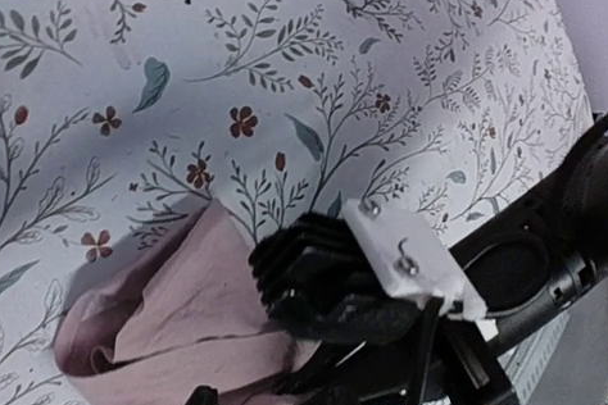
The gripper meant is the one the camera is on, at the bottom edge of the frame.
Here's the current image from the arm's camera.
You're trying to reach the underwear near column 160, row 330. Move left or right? Left
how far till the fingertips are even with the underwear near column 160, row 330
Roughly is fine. 7 cm
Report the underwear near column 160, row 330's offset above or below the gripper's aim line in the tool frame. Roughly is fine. 5 cm down
